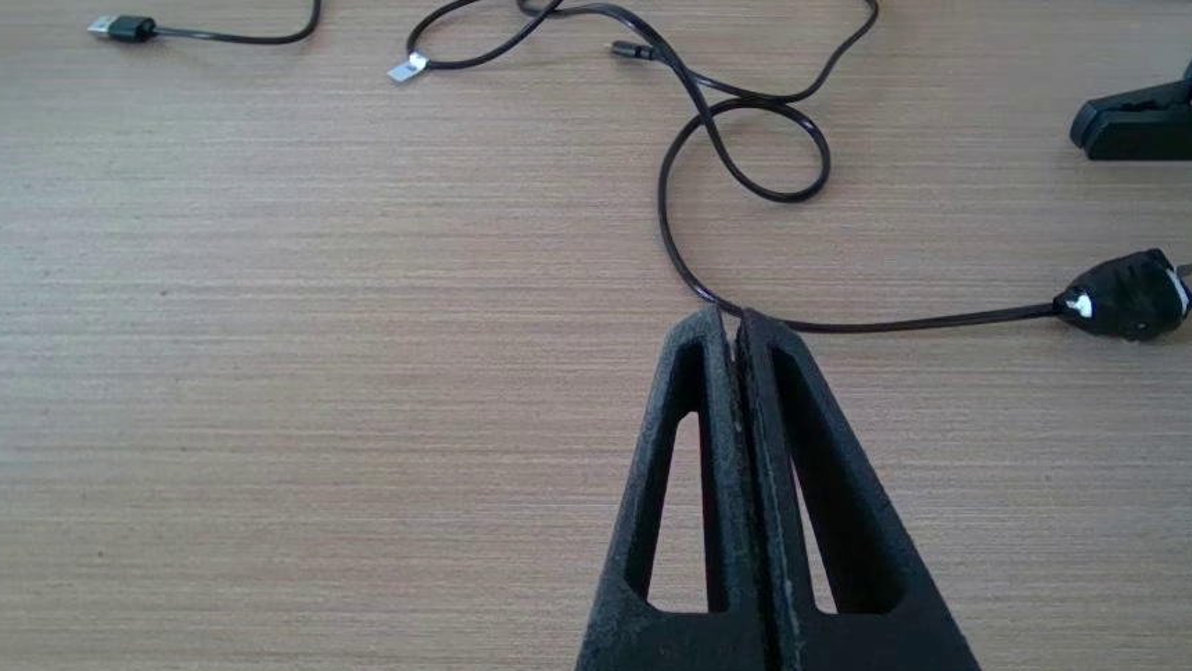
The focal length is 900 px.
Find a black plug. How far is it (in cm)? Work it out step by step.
Location: (1130, 301)
Endpoints: (1068, 321), (1184, 280)
Span in the image = √((1184 - 1068)² + (321 - 280)²) = 123 px
Physical span ≈ 4.7 cm
Distance = focal length · physical span / span in the image = 900 · 4.7 / 123 = 34.4 cm
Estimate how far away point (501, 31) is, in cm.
44.1
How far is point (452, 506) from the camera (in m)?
0.30
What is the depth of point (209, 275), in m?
0.36
